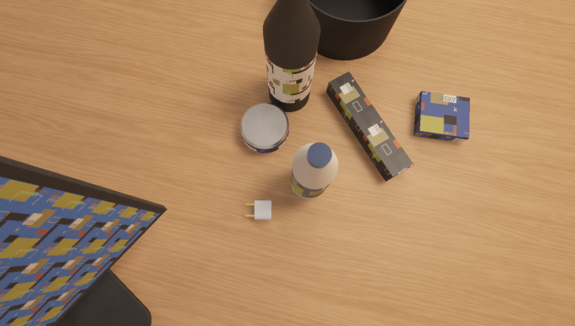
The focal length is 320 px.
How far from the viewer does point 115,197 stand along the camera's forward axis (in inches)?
12.21

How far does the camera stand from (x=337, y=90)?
559mm

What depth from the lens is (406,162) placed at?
1.737ft

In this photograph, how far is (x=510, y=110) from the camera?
0.596 meters

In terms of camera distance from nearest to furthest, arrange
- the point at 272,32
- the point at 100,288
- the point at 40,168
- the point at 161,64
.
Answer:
the point at 40,168 → the point at 272,32 → the point at 100,288 → the point at 161,64

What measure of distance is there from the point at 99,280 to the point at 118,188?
150mm

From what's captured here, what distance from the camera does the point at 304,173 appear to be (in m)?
0.419

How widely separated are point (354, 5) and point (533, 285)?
593 mm

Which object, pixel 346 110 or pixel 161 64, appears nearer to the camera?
pixel 346 110

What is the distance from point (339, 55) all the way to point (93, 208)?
48.0 centimetres

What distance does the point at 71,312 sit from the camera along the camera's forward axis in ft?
1.627

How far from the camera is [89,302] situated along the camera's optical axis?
0.499 metres

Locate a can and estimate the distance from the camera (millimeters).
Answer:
[264,128], 545 millimeters

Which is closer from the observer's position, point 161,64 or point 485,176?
point 485,176

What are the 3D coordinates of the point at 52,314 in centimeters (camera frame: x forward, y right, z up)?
(37.6, -27.6, -17.7)

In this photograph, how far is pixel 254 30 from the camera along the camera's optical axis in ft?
2.070

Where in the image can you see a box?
[442,117]

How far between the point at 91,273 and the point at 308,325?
1.046 ft

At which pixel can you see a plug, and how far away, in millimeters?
(261,210), 528 millimeters

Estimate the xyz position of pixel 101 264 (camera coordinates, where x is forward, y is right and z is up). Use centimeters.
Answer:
(39.0, -22.7, -12.4)
